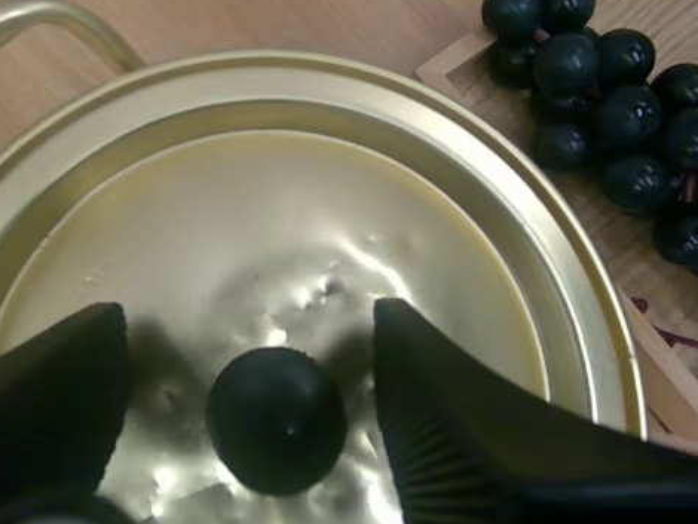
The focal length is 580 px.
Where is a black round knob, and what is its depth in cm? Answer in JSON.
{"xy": [278, 425], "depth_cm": 10.3}
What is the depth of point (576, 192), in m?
0.220
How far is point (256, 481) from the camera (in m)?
0.107
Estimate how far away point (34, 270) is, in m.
0.136
